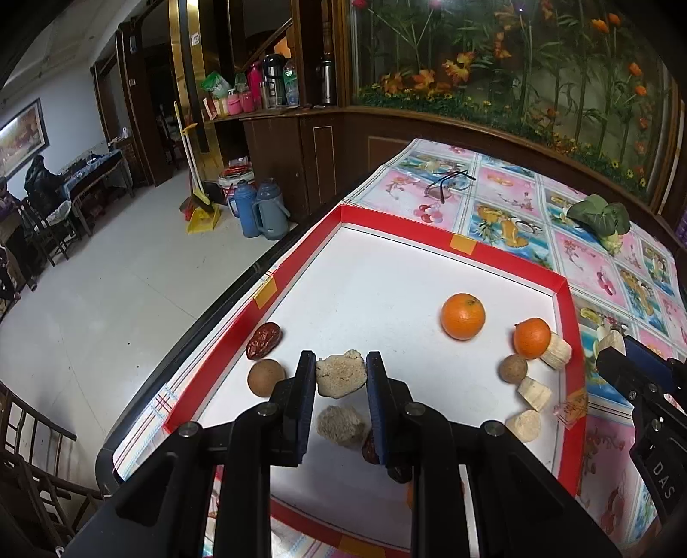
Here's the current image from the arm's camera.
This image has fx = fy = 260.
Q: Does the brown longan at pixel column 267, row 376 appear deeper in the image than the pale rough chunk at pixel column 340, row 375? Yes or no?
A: yes
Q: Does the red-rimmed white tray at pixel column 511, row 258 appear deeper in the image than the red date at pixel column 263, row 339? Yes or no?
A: yes
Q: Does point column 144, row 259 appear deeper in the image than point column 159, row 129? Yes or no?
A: no
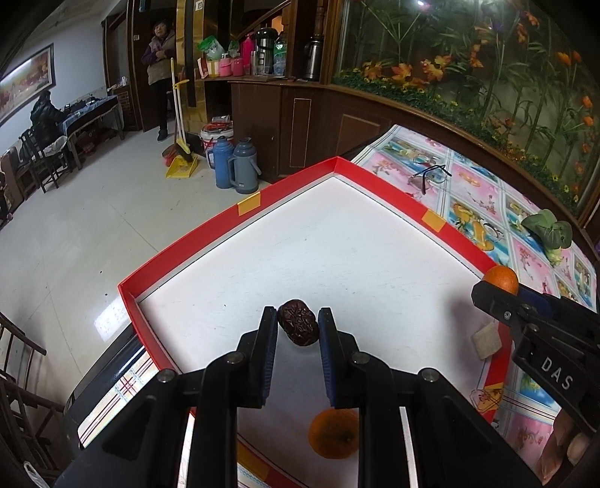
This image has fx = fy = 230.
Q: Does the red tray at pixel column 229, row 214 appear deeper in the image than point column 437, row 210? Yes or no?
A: no
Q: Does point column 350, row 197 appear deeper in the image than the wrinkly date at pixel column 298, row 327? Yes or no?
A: yes
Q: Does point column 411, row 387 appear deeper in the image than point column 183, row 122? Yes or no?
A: no
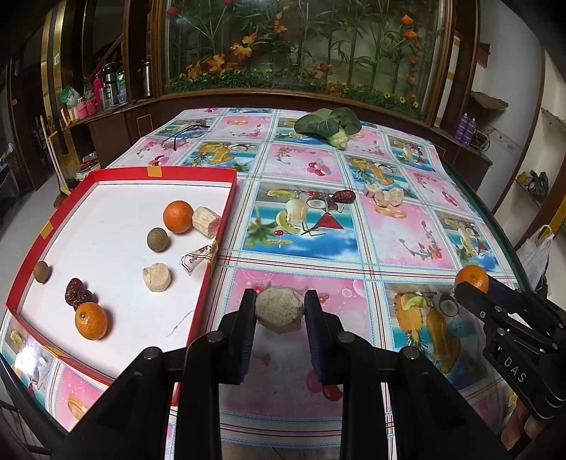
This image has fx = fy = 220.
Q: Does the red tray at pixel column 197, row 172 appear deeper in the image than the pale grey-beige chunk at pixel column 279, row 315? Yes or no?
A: yes
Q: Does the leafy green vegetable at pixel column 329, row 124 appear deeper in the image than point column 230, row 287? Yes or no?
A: yes
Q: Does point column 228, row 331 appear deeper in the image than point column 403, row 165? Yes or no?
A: no
